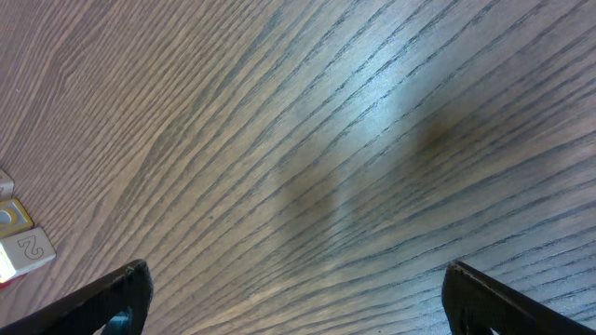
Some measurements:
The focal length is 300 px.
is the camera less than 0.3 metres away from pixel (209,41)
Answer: yes
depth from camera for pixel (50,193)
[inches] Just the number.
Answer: 9.9
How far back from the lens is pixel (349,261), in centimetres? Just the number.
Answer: 16.2
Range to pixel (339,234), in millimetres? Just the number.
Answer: 161
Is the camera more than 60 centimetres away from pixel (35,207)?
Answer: no
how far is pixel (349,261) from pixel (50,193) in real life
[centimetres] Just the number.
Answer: 25.2
